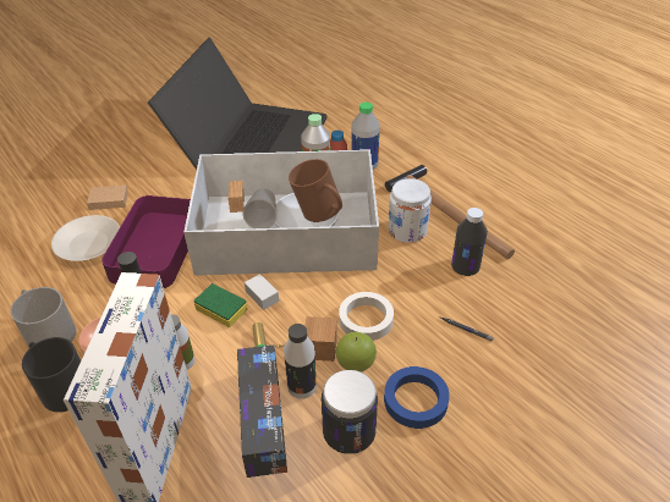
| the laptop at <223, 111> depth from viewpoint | 1.70 m |
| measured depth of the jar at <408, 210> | 1.34 m |
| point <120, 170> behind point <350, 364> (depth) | 0.49 m |
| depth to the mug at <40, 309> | 1.24 m |
